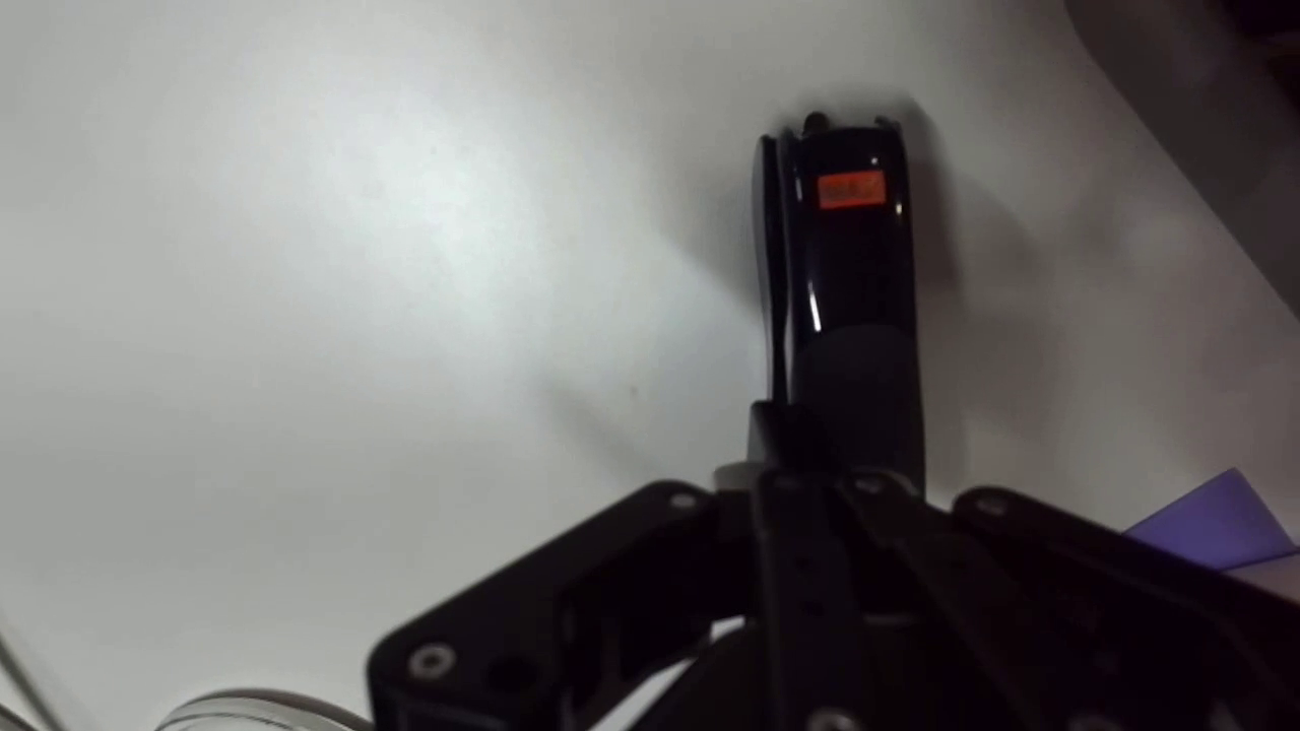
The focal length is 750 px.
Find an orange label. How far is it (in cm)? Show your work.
Location: (846, 189)
Edge pixels: (817, 192), (884, 187)
Size in pixels = sqrt((884 - 817)^2 + (192 - 187)^2) = 67 px
Real size ≈ 1.6 cm
Depth = focal length * real size / size in pixels = 750 * 1.6 / 67 = 17.9 cm
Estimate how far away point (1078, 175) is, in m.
0.208
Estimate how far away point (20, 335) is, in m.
0.245
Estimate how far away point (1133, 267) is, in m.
0.217
